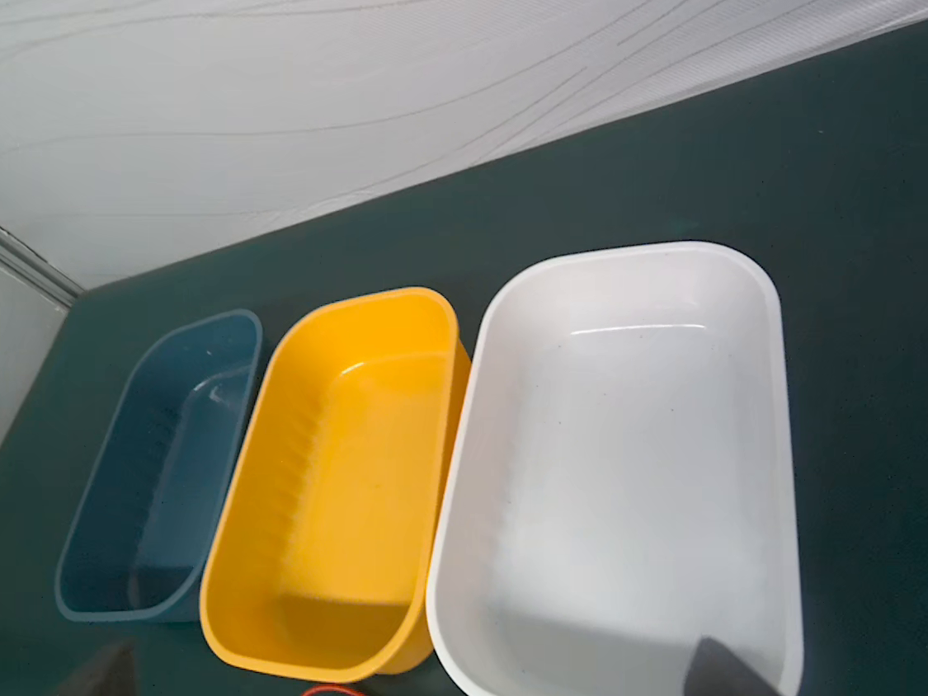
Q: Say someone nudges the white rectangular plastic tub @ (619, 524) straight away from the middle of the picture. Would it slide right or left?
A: Right
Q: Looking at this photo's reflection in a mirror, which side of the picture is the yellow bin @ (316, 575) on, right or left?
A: Right
